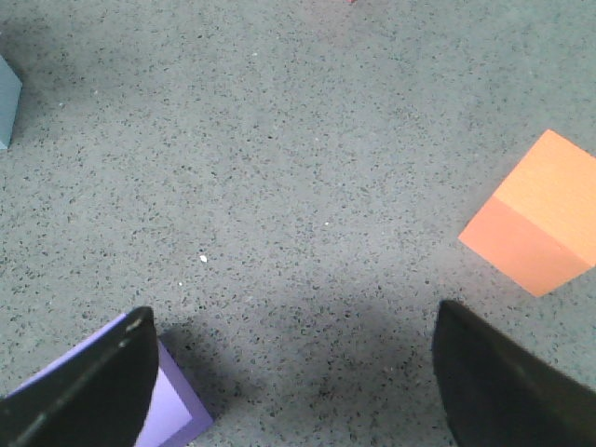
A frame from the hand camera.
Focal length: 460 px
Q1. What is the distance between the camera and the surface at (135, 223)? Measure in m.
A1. 0.305 m.

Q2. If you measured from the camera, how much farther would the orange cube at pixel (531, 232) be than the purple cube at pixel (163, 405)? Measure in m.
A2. 0.044 m.

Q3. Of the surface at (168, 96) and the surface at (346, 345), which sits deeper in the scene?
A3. The surface at (168, 96).

